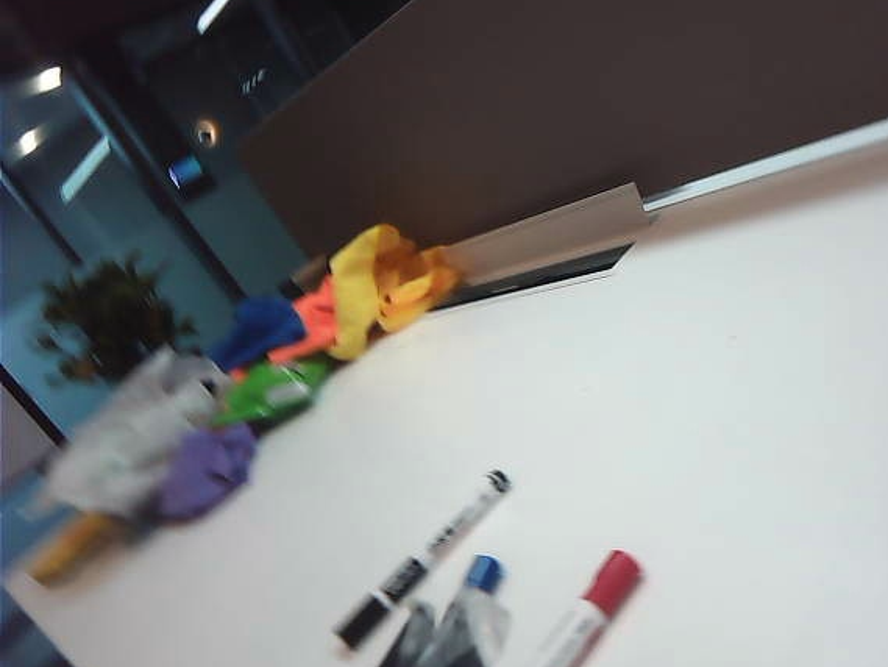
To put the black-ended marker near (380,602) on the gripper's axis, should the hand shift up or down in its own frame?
You'd move down.
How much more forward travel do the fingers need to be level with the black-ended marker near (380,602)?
About 22.6cm along the axis.
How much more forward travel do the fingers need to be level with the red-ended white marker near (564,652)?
About 14.4cm along the axis.
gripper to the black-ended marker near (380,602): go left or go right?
I'm going with left.
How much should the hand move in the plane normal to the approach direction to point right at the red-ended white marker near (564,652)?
Move the gripper 3.2cm right and 21.8cm down.
